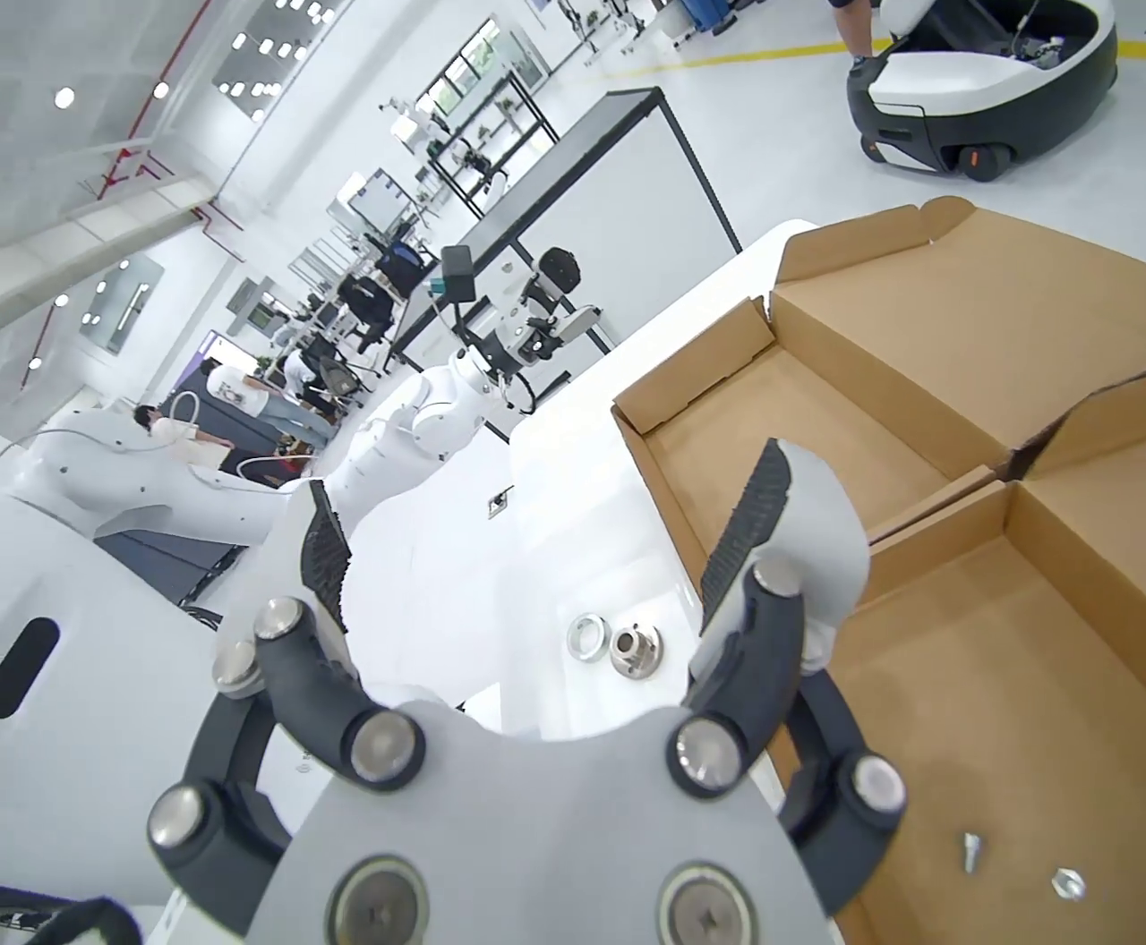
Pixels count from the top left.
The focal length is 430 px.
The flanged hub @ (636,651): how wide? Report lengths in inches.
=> 2.0 in
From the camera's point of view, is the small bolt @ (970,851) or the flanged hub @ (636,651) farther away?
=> the flanged hub
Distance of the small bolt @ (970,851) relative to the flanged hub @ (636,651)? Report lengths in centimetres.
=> 25.2 cm
